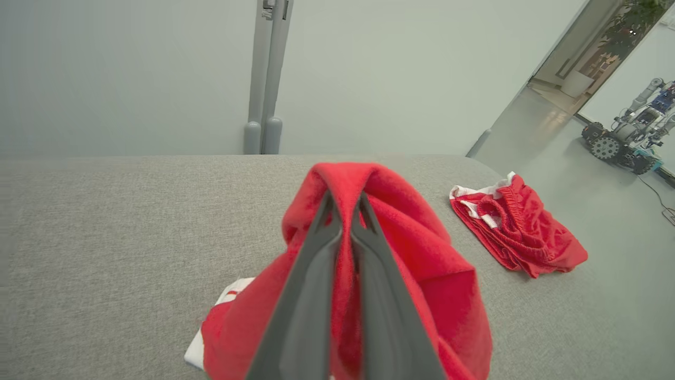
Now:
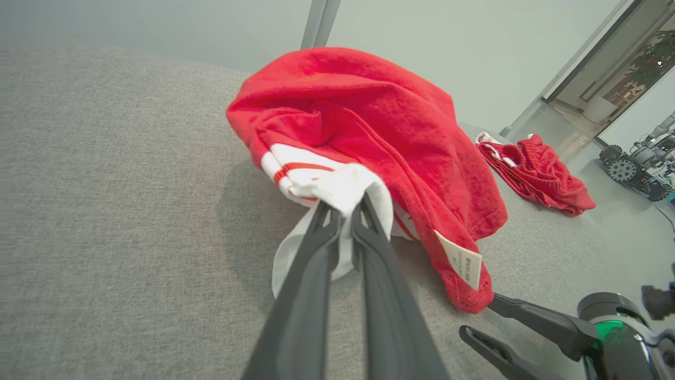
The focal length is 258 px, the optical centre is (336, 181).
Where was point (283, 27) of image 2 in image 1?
[227, 71]
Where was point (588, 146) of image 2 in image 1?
[569, 124]
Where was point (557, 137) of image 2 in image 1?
[536, 119]
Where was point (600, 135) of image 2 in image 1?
[580, 111]
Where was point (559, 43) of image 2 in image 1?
[531, 41]
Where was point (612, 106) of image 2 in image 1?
[589, 80]
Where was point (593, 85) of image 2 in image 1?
[568, 60]
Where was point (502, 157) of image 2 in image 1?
[480, 215]
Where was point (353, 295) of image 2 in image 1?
out of view
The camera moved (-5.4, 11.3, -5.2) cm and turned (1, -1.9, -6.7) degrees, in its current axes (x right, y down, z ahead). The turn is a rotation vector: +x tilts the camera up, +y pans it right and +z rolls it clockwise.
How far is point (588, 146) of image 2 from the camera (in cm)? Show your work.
In image 1: (569, 124)
Lens distortion: too large to triangulate
Estimated depth ≈ 281.2 cm
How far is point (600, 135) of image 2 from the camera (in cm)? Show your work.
In image 1: (580, 111)
Lens distortion: too large to triangulate
Estimated depth ≈ 307.7 cm
